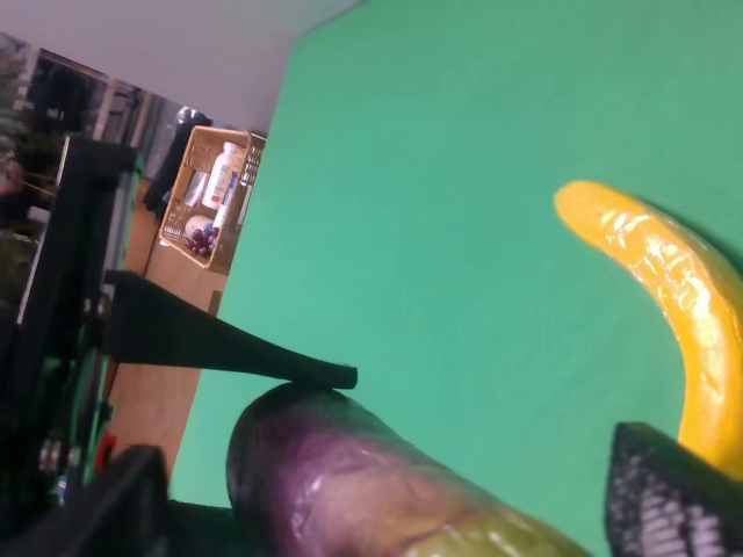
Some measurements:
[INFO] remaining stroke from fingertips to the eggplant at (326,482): 11 millimetres
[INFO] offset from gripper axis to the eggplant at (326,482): Left by 13 millimetres, then down by 13 millimetres
